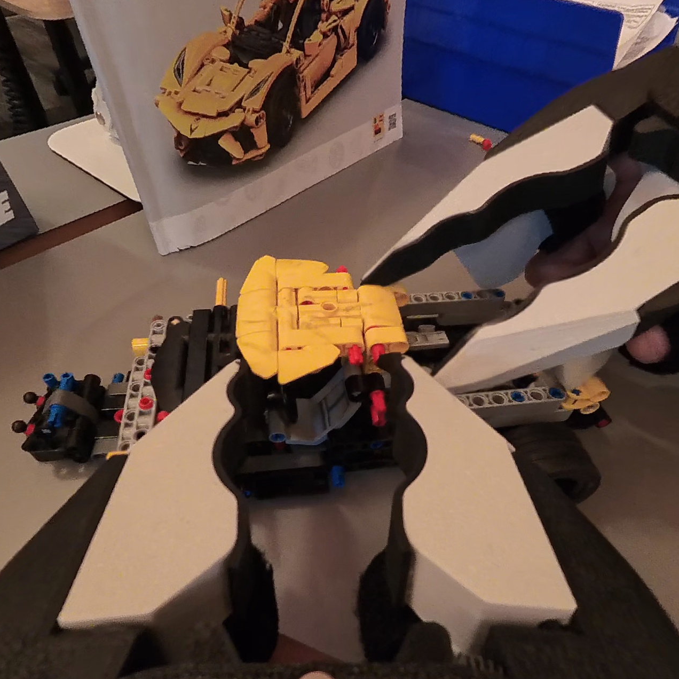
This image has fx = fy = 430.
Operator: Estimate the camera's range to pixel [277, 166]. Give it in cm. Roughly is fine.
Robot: Around 34 cm.
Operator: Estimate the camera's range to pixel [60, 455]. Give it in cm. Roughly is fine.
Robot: Close to 18 cm.
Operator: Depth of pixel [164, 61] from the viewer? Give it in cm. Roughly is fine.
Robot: It's roughly 25 cm from the lens.
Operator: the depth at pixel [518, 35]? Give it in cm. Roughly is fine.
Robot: Close to 42 cm.
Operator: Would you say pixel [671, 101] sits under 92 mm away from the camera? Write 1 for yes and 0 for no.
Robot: 0
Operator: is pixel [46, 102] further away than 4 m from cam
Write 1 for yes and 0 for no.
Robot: 0
